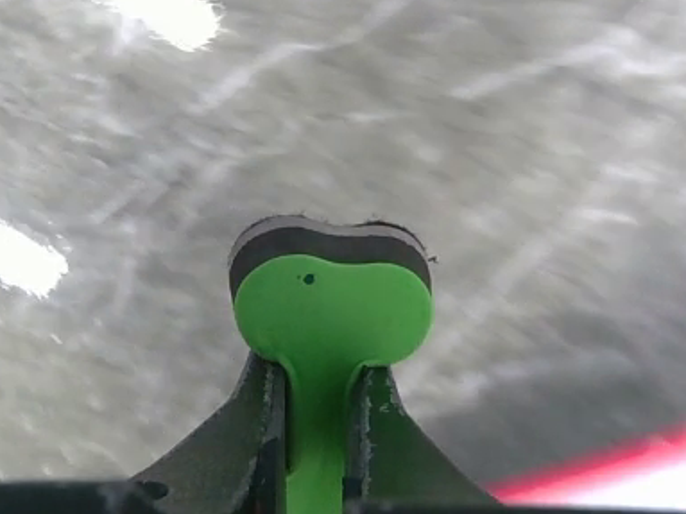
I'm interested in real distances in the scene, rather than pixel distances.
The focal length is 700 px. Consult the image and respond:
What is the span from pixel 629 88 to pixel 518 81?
0.055m

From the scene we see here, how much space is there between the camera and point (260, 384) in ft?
0.394

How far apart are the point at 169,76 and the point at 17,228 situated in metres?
0.077

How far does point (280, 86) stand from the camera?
0.266 meters

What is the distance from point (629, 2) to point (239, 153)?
17.7 cm

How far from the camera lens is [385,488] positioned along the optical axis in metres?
0.078

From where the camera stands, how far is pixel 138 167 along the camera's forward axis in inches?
10.20

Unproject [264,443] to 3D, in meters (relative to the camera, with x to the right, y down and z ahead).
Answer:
(-0.011, 0.026, 0.097)

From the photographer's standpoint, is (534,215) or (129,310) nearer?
(129,310)

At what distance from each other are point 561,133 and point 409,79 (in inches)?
2.93

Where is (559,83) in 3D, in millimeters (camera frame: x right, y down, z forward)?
(92, -73, 296)

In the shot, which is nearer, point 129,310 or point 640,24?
point 129,310

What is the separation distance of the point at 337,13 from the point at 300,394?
18.0cm

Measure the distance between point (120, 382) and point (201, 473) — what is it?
0.206 metres

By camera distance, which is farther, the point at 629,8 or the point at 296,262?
the point at 629,8

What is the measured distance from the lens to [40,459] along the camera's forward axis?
27.6 cm

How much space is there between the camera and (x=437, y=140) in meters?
0.288

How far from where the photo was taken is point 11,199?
0.820 ft

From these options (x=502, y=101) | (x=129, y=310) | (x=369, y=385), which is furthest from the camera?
(x=502, y=101)

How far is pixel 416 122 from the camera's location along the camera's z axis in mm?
283

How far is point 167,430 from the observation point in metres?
0.287

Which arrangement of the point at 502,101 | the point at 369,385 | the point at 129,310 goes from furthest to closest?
1. the point at 502,101
2. the point at 129,310
3. the point at 369,385

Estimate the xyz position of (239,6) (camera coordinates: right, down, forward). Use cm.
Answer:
(-3.7, -9.0, 25.5)
